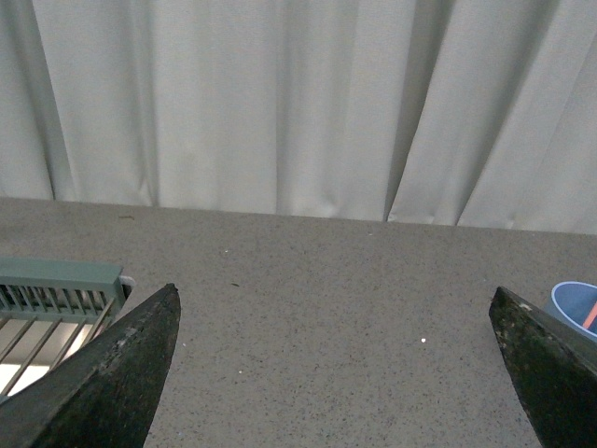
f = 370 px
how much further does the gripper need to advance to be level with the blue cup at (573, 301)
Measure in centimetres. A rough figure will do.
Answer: 22 centimetres forward.
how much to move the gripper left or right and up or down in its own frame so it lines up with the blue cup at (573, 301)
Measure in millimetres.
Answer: Move the gripper 282 millimetres to the right and 190 millimetres down.
